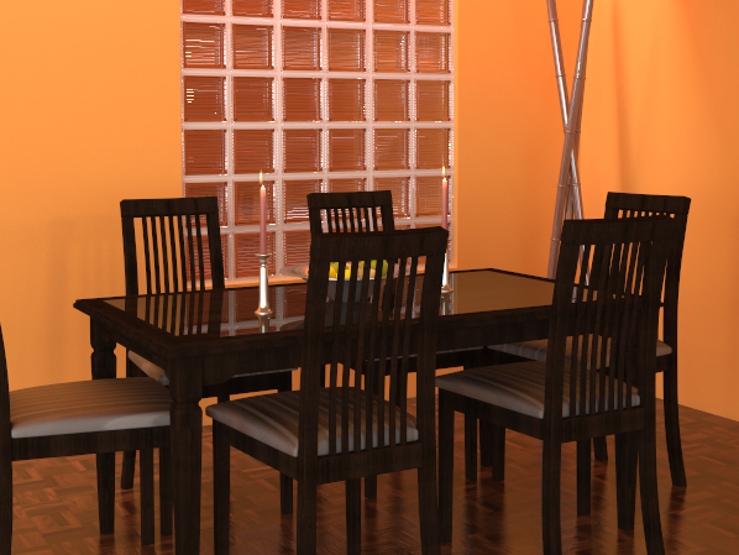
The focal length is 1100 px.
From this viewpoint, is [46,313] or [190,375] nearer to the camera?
[190,375]

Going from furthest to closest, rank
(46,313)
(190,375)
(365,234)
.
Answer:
(46,313)
(190,375)
(365,234)

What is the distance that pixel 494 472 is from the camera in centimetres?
315

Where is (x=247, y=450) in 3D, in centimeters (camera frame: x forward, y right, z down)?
(225, -25, 35)

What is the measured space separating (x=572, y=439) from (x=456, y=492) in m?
0.74

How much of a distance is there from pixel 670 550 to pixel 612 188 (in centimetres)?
187

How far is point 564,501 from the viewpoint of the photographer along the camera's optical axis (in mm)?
2985

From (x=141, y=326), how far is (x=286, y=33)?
1.70m

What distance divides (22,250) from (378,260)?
66.3 inches

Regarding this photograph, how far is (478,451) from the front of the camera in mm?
3425

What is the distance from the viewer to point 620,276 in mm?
2359

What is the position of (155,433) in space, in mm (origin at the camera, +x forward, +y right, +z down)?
(2293, -447, 324)

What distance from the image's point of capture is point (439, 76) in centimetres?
403

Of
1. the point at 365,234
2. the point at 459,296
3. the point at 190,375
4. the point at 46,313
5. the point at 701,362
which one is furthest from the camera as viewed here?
the point at 701,362

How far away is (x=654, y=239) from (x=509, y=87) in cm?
192

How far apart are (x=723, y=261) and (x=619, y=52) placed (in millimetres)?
901

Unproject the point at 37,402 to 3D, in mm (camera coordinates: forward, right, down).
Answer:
(2306, -700, 263)

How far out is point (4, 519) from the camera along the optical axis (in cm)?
220

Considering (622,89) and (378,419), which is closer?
(378,419)

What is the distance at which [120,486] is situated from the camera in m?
3.07

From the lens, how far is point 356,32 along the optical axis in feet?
12.6

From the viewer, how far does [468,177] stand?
4118 millimetres

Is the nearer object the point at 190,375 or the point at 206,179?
the point at 190,375
